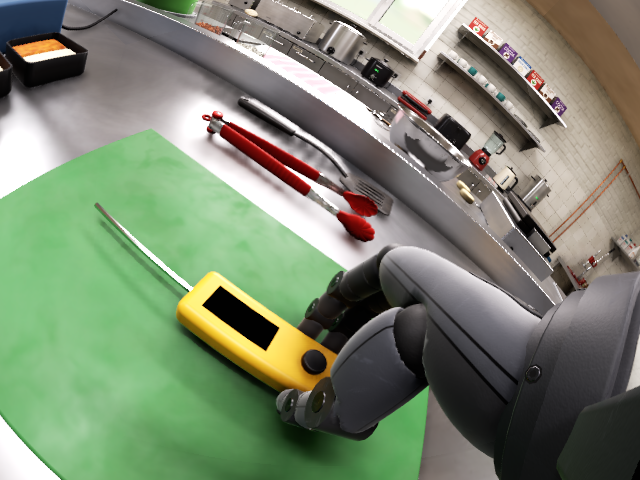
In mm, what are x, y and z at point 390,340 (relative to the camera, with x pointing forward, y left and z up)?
(81, -21, -30)

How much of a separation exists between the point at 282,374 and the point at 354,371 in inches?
3.09

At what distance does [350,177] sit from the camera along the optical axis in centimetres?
48.2

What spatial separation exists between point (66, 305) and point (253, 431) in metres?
0.138

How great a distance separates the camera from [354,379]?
0.084 m

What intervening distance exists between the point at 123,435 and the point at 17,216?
6.72 inches

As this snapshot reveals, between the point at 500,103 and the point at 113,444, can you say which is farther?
the point at 500,103

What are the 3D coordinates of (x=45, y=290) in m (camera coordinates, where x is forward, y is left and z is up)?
(0.119, 0.170, -0.031)

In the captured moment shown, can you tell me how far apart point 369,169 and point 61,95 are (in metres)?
0.535

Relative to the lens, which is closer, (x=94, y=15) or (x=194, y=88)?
(x=194, y=88)

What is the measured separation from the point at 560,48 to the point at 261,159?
3.312 m

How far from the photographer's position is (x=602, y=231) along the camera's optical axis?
2.371 metres

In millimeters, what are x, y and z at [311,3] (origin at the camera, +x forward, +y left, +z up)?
(2243, 86, 2407)

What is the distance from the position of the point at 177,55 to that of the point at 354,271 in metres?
0.647

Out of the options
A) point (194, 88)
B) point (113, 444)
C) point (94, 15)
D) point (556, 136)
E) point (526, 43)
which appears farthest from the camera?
point (556, 136)

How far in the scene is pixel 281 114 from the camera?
1.745 ft

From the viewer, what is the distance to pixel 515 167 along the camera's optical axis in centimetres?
249.2

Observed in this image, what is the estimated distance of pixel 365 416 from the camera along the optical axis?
0.085m

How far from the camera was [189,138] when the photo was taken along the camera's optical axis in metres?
0.322

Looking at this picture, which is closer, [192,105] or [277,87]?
[192,105]

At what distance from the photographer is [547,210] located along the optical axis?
2.566 m

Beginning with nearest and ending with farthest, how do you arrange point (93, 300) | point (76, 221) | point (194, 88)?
point (93, 300) < point (76, 221) < point (194, 88)

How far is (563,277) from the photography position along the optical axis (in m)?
2.856
